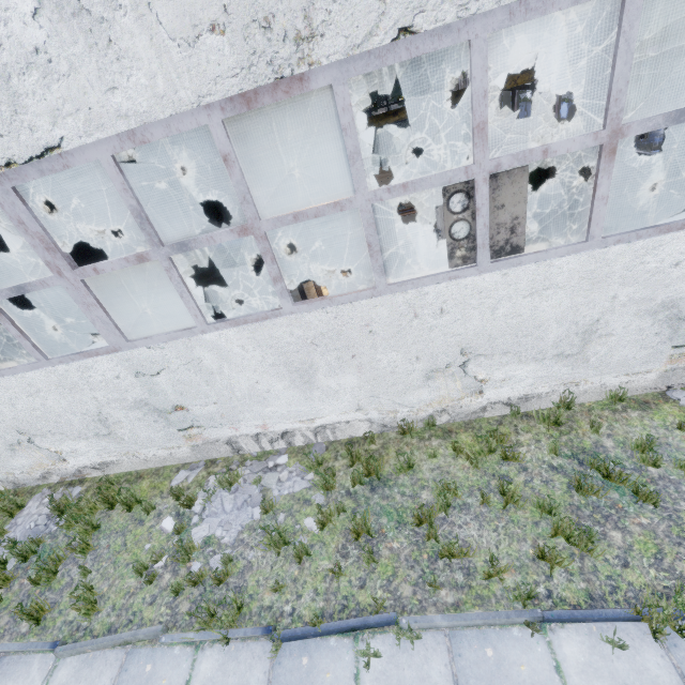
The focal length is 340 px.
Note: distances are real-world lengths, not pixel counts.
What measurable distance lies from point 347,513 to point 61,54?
6190 millimetres

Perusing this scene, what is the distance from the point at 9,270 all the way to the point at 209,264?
864 centimetres

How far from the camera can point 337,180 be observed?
17.3 metres

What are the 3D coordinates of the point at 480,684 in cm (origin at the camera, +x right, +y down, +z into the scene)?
(135, 336, 337)

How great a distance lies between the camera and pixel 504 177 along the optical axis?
380 centimetres

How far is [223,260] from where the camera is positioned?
9.67 metres

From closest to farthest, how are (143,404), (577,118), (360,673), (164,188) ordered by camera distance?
(360,673)
(143,404)
(164,188)
(577,118)

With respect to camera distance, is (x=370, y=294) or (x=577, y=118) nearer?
(x=370, y=294)

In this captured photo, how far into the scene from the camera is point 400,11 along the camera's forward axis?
2.98 m

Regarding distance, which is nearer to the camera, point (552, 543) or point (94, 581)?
point (552, 543)

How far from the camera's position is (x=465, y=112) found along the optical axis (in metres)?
43.9

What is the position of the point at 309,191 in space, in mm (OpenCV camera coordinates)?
(-859, -3987, 9016)

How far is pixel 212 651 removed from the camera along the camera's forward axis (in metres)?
4.14

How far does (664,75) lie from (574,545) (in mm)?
7259

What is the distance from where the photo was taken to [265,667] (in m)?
3.89

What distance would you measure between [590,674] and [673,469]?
2774 millimetres

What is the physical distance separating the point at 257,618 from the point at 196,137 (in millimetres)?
30889

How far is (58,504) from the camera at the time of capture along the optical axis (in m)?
6.34

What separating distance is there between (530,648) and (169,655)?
13.7 ft

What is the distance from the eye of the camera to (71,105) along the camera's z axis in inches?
135

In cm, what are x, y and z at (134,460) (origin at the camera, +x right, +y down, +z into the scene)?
(-411, 234, 677)

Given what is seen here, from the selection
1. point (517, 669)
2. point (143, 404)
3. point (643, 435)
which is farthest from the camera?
point (143, 404)

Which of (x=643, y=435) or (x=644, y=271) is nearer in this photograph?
(x=644, y=271)
